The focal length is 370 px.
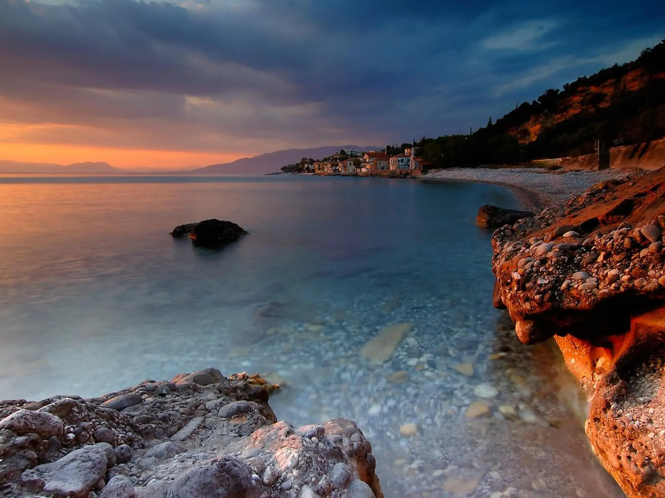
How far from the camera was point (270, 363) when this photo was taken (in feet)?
16.5

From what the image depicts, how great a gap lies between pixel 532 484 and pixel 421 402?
129 centimetres

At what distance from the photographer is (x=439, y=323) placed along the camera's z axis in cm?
610

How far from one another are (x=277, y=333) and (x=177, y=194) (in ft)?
146

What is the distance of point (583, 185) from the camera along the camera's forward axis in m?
27.4

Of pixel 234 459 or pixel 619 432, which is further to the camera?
pixel 619 432

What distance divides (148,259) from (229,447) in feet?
36.7

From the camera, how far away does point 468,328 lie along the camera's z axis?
19.1 feet

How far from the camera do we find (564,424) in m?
3.47

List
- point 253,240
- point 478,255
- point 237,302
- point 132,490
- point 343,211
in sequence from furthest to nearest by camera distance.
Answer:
point 343,211
point 253,240
point 478,255
point 237,302
point 132,490

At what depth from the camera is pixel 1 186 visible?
68.6 metres

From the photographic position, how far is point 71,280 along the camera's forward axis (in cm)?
964

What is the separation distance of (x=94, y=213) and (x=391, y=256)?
2169 cm

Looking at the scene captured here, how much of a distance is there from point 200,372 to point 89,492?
7.07 ft

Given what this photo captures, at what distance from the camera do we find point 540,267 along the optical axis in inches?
151

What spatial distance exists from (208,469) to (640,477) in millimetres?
2645

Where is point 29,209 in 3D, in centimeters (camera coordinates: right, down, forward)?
(-2168, -283, 2685)

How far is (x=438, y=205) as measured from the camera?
27.7m

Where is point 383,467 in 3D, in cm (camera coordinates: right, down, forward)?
(43, 184, 312)

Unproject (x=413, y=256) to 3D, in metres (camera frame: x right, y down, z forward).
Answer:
(2.57, 0.24, 11.79)

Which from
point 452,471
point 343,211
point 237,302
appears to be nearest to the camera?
point 452,471

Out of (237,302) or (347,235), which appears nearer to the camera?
(237,302)
